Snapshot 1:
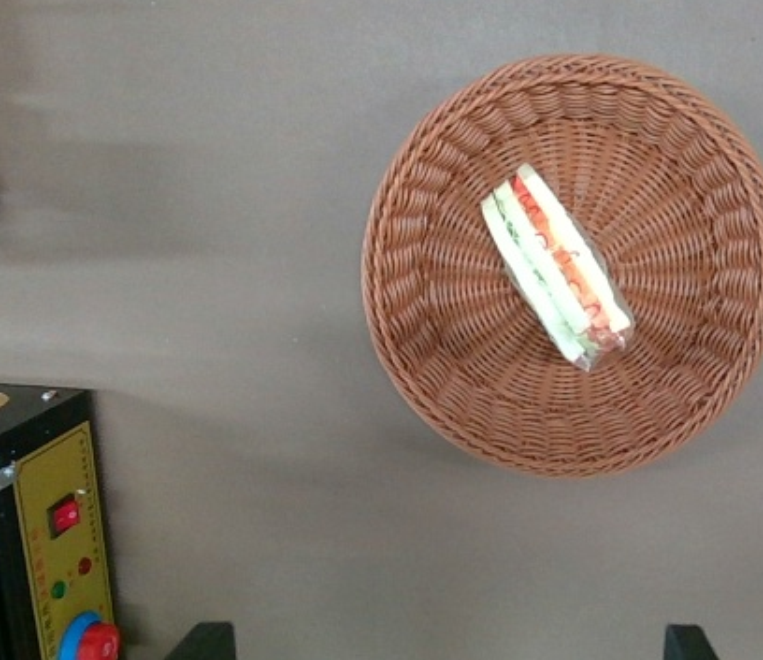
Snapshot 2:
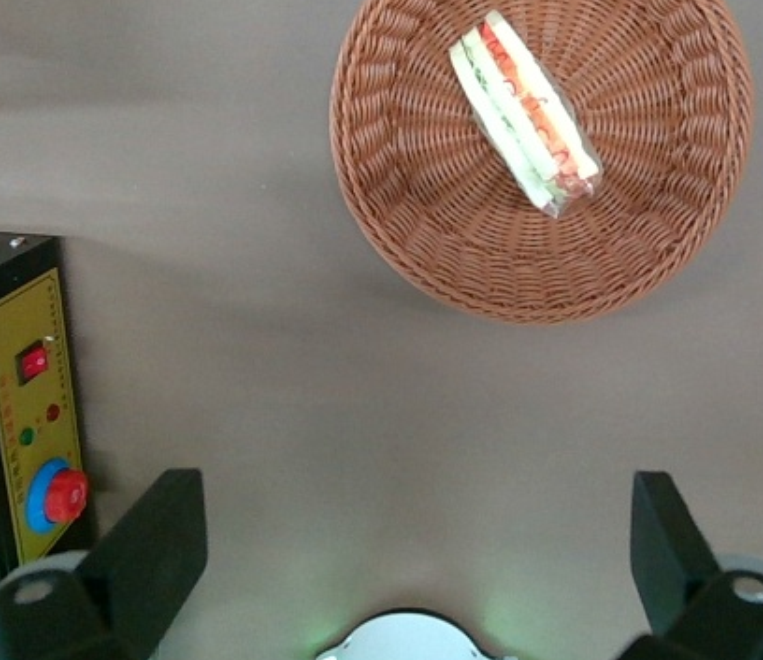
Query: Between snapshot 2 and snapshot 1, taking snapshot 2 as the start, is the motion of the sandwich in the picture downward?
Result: Yes.
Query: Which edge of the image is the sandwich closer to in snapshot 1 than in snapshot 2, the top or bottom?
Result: Bottom.
